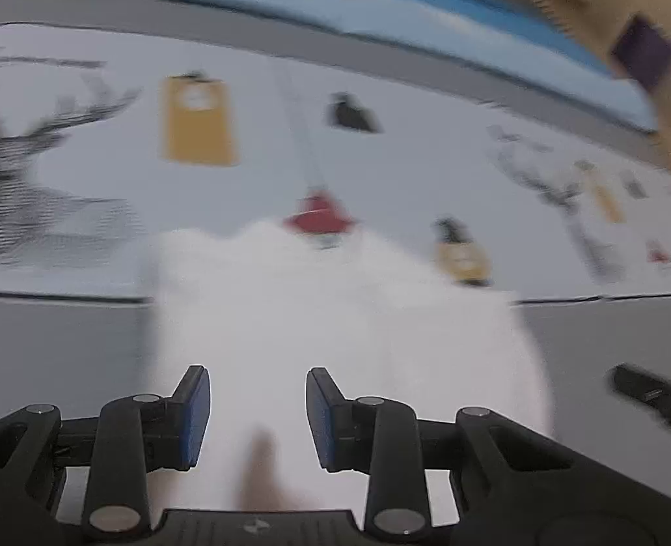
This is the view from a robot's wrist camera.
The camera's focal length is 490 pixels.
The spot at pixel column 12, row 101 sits 32.2 cm from the camera.
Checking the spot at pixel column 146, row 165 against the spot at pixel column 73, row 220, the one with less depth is the spot at pixel column 73, row 220.
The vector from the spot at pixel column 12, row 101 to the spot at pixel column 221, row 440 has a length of 32.3 cm.
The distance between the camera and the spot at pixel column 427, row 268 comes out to 40.5 cm.
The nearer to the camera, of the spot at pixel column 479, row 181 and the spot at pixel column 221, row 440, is the spot at pixel column 221, row 440.
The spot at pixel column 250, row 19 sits 53.5 cm from the camera.
